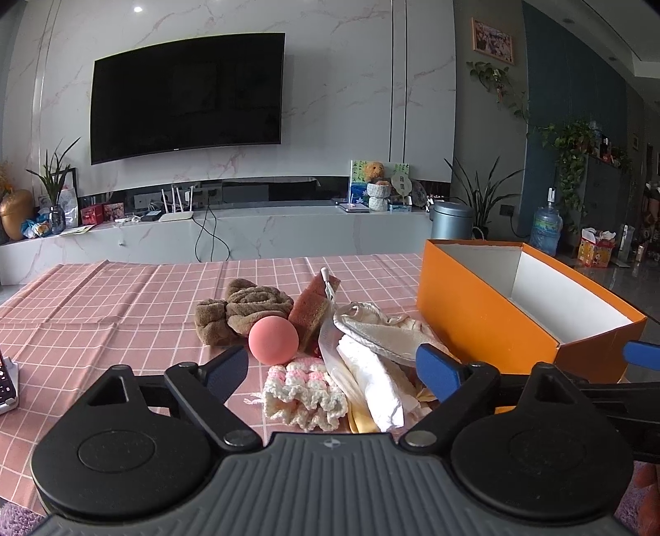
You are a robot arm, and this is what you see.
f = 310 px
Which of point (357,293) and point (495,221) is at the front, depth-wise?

point (357,293)

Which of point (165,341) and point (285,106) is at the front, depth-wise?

point (165,341)

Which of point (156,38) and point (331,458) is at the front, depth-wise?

point (331,458)

